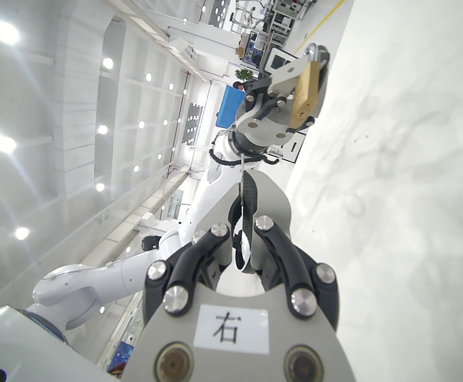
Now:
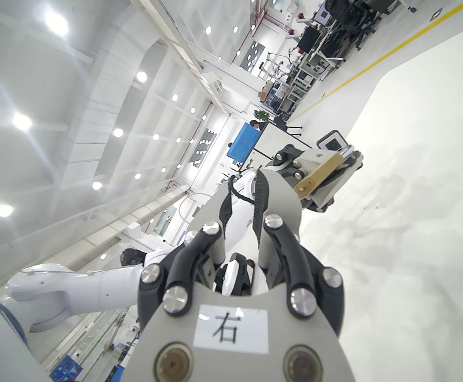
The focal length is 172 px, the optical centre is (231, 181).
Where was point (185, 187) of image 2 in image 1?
[186, 169]
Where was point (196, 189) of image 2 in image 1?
[197, 167]
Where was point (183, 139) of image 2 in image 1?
[169, 120]
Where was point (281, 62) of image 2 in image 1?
[253, 8]
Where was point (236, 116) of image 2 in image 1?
[218, 82]
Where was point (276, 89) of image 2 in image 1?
[254, 40]
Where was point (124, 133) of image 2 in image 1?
[109, 128]
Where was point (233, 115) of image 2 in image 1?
[214, 82]
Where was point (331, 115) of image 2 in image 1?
hidden
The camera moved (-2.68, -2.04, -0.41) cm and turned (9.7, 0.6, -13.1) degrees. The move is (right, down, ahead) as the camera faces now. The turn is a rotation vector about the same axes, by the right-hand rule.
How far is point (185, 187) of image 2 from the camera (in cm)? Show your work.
Match in image 1: (186, 169)
Lens distortion: small
With the camera's turn undone = (186, 169) rotated by (-9.7, -0.6, 13.1) degrees = (185, 188)
Shift in y = 188 - 187 = 1 px, too small to triangulate
Depth by eye ≈ 624.5 cm
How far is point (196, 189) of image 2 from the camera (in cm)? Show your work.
Match in image 1: (197, 167)
Lens distortion: small
With the camera's turn undone = (197, 167) rotated by (-9.7, -0.6, 13.1) degrees = (196, 188)
Shift in y = 188 - 189 = -1 px, too small to triangulate
Depth by eye ≈ 612.8 cm
